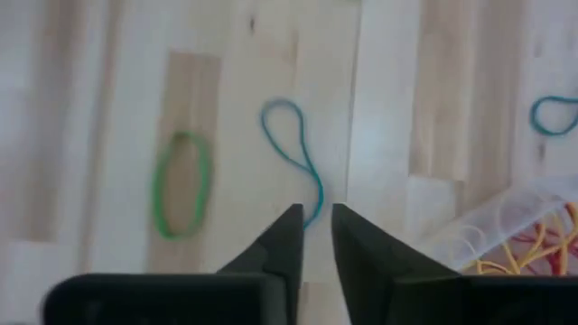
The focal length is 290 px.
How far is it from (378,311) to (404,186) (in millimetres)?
160

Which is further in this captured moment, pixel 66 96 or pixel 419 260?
pixel 66 96

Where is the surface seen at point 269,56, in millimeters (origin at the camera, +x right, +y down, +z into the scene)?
(-15, -77, 208)

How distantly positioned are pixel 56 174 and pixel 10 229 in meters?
0.046

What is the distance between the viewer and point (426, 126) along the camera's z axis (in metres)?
0.214

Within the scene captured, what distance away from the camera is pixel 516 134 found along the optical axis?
0.715 feet

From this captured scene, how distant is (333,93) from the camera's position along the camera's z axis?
210 mm

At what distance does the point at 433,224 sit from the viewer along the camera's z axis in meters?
0.212

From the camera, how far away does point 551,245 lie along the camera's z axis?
0.212m

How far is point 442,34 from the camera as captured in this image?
8.53 inches

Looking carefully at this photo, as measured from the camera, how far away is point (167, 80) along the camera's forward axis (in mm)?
202

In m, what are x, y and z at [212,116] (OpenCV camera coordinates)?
(-0.054, -0.034, 0.204)

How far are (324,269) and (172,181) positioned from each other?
0.398 ft

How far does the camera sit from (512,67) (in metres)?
0.219

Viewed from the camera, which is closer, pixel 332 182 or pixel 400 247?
pixel 400 247

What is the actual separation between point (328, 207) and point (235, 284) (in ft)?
0.576

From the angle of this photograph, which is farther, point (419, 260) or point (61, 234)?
point (61, 234)

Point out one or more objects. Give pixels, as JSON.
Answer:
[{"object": "green band", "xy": [181, 184]}, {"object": "blue band", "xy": [298, 148]}]
